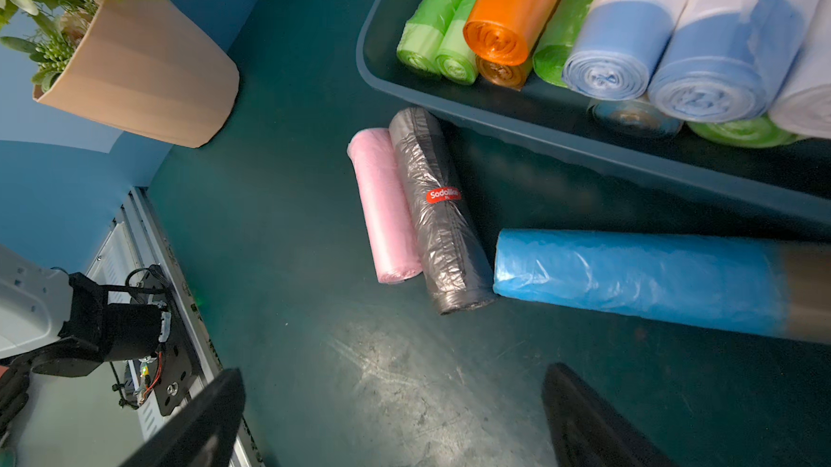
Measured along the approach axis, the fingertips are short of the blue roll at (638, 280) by 3 in.
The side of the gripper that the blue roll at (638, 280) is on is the right.
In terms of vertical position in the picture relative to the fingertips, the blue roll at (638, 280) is further up.
